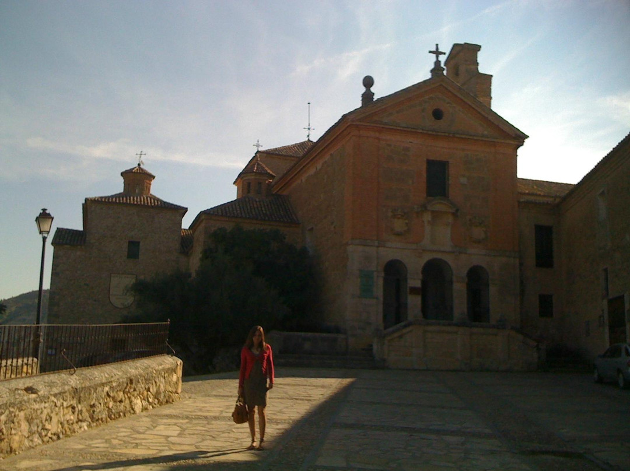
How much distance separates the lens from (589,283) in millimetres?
23938

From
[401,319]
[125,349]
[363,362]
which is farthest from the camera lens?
[401,319]

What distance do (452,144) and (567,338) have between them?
9277mm

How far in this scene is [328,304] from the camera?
25.8 m

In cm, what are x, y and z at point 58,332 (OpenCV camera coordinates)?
(-380, 144, 933)

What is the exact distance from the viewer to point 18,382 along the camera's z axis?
7766 mm

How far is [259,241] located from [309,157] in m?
4.92

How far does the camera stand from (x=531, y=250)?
89.0 ft

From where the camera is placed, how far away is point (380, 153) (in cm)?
2486

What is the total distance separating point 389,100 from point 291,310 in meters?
9.26

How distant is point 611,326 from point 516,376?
174 inches

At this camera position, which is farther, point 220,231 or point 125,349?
point 220,231

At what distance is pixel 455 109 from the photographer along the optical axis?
26188 mm

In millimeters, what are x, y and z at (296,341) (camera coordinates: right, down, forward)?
(-621, 3596, 21328)

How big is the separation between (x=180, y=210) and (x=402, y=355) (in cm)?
2076

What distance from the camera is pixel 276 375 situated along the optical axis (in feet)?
57.3

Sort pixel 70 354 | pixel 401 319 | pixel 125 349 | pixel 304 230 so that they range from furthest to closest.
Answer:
pixel 304 230, pixel 401 319, pixel 125 349, pixel 70 354

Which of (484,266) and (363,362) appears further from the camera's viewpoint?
(484,266)

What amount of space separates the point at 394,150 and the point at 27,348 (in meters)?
18.7

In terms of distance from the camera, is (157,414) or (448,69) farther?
(448,69)

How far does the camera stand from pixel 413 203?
2492 cm

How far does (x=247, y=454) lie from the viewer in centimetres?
779

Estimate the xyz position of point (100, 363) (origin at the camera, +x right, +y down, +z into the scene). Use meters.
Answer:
(-3.64, 2.17, 10.71)
